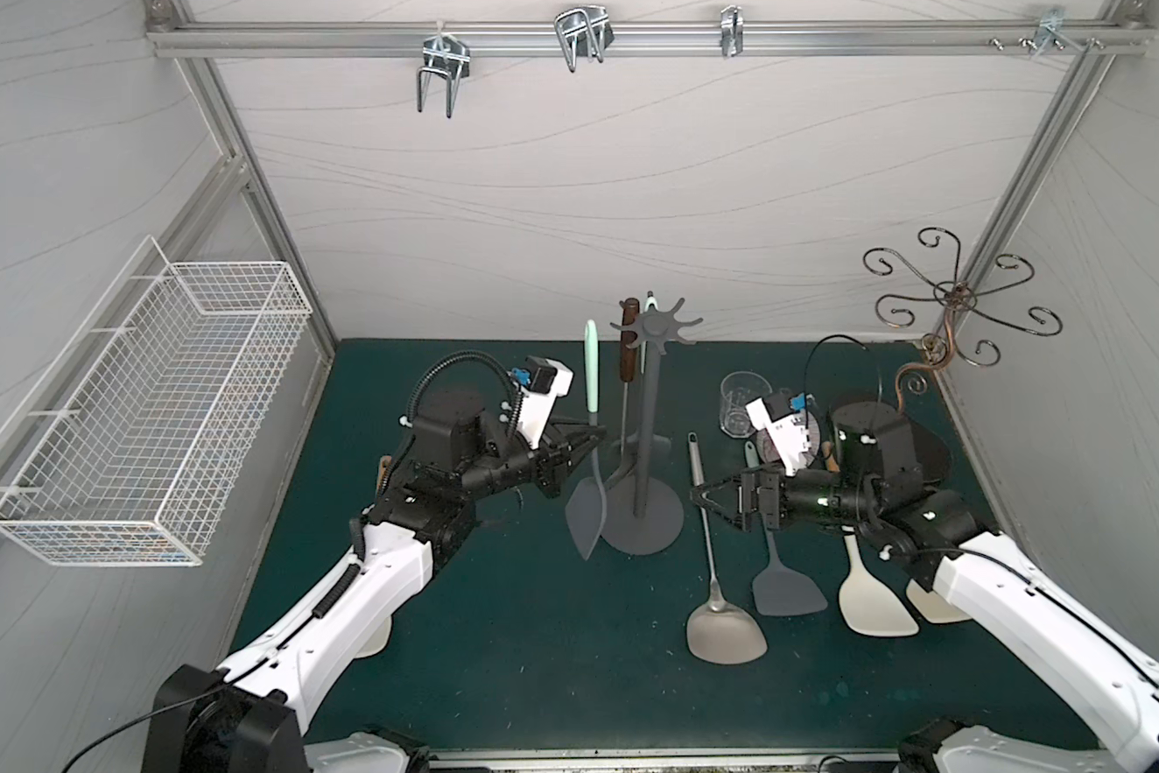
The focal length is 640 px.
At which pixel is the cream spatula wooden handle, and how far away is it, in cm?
(869, 606), 88.3 cm
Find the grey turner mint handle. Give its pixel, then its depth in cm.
(779, 591), 89.9 cm
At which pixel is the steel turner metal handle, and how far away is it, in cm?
(714, 624), 88.5 cm
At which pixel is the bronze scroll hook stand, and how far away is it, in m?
(962, 298), 0.853 m
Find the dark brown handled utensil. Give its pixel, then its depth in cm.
(628, 305), 70.8 cm
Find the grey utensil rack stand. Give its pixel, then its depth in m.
(628, 504), 0.994 m
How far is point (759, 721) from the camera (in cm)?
81.6
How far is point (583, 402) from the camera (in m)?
0.729
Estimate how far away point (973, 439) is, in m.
1.157
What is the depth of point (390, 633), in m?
0.852
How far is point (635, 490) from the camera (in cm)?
93.7
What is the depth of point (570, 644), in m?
0.873
